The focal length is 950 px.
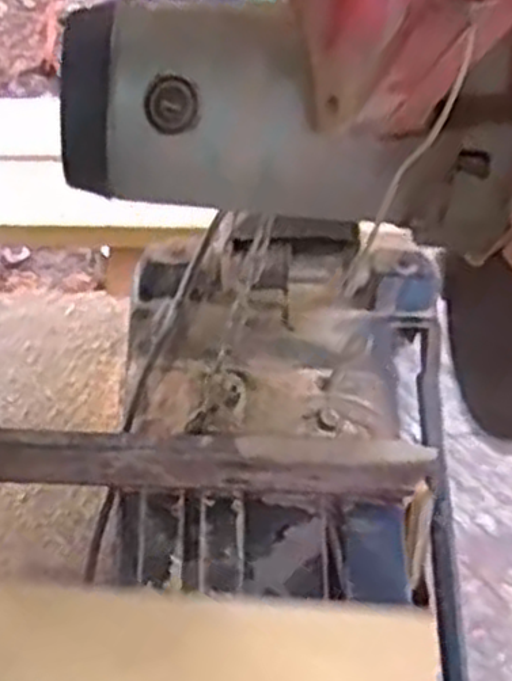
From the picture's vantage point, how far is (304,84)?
481mm

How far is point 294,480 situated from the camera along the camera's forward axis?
66.9 cm

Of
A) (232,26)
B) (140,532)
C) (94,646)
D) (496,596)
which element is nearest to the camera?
(232,26)

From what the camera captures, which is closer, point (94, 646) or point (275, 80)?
point (275, 80)

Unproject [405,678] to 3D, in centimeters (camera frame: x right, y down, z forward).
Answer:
(9.6, 21.5, 59.0)

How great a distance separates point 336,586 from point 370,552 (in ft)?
0.12

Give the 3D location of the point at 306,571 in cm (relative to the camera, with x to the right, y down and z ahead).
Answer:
(3.6, 16.2, 65.7)

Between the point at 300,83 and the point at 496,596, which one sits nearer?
the point at 300,83

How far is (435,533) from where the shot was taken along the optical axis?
2.242 ft

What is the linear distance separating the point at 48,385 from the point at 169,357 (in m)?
0.12

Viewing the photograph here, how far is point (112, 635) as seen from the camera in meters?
0.61

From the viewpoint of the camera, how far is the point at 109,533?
0.67 metres

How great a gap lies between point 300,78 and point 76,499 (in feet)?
1.28

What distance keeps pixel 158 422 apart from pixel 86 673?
20.4cm

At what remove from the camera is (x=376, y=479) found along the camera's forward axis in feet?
2.17

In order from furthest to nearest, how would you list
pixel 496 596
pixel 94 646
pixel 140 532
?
pixel 496 596 → pixel 140 532 → pixel 94 646

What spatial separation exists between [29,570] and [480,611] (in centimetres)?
34.9

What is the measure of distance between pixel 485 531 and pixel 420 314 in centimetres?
18.1

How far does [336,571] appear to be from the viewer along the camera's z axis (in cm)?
65.8

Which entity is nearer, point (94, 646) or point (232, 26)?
point (232, 26)

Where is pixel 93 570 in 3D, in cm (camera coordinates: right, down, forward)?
(-11.6, 16.5, 65.9)

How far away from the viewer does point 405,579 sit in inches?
25.93

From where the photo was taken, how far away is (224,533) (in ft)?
2.20
